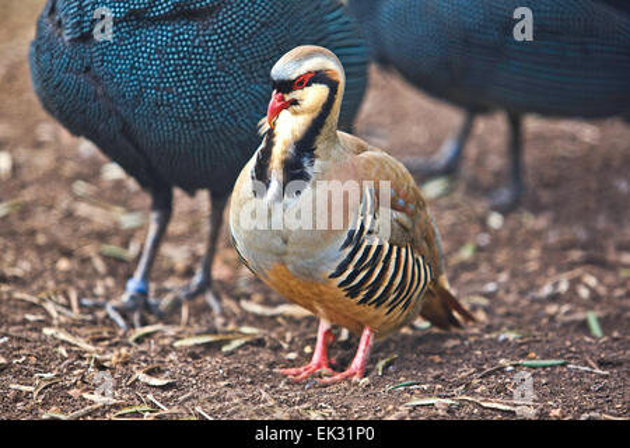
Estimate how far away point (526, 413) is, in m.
3.193
